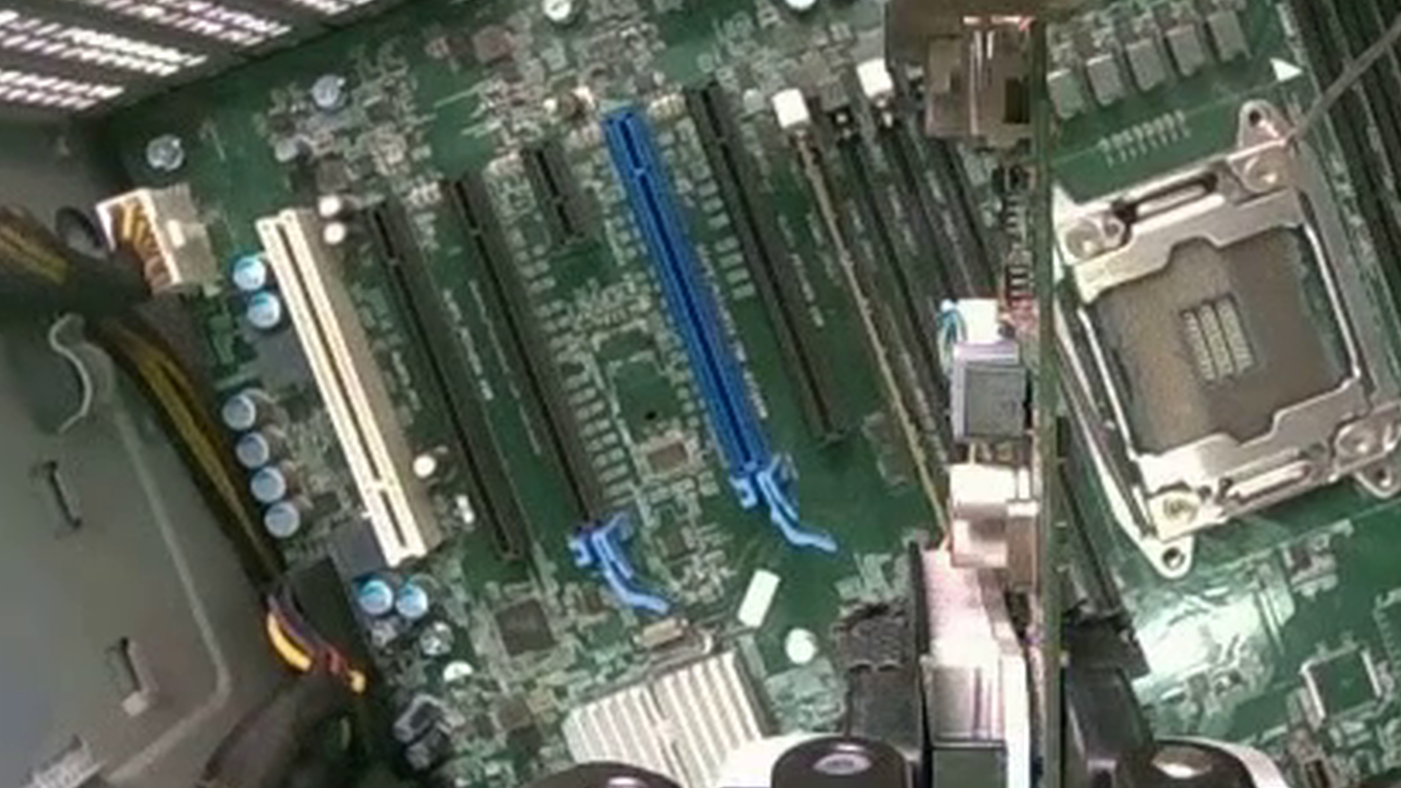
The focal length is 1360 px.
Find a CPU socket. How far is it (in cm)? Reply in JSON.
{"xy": [1234, 380], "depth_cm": 32.9}
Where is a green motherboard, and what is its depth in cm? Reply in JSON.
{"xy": [1347, 631], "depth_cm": 33.5}
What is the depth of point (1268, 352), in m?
0.329
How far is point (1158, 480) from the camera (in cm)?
32.9
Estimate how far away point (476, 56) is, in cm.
32.3
